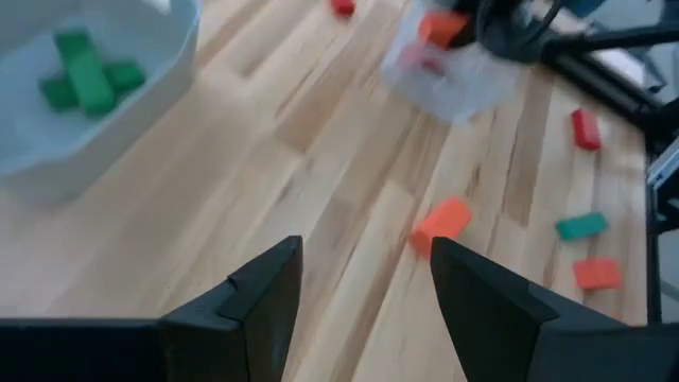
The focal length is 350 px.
If this photo were printed mirror-reversed across a two-page spread, which page would the white bin near (44,158) be on, right or left?
=> Right
If I exchange the positions of the long green block near (578,227) and the orange block near (449,218), which way does the orange block near (449,218) travel in this photo, right or left?
=> Right
If you cut the photo vertically between the long green block near (578,227) and the orange block near (449,218), would the orange block near (449,218) be on the right-hand piece?
=> No
Moving the white bin near (44,158) which way, right or left, would make it less off-centre in the picture?
=> Right
